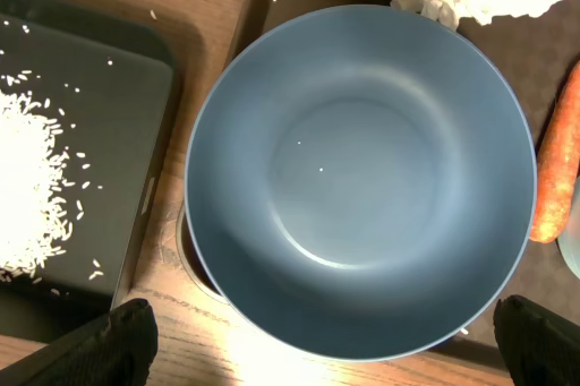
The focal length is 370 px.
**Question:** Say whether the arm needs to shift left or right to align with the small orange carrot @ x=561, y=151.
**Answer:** right

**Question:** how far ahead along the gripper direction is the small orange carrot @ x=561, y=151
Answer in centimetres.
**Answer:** 16.0 cm

